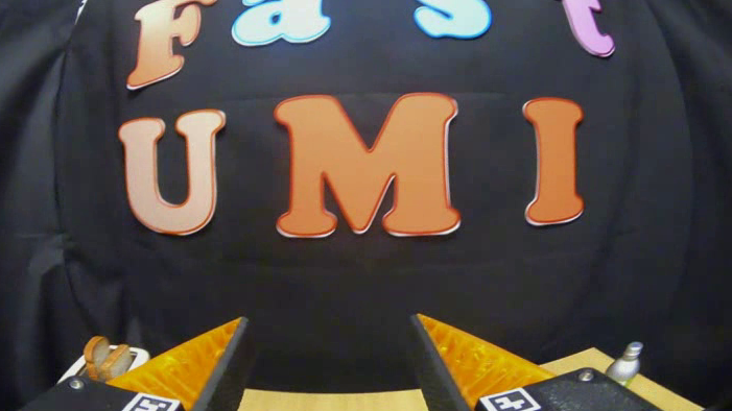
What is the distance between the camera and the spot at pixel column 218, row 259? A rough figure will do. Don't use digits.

Seventy-three centimetres.

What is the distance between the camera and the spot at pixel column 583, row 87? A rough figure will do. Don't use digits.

Sixty-three centimetres.

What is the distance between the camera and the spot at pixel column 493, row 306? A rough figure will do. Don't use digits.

Seventy-one centimetres.

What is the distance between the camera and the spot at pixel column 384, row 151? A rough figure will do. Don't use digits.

Sixty-seven centimetres.

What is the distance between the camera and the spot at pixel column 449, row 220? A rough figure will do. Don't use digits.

Sixty-eight centimetres.

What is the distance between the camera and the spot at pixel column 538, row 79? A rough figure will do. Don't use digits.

Sixty-four centimetres.

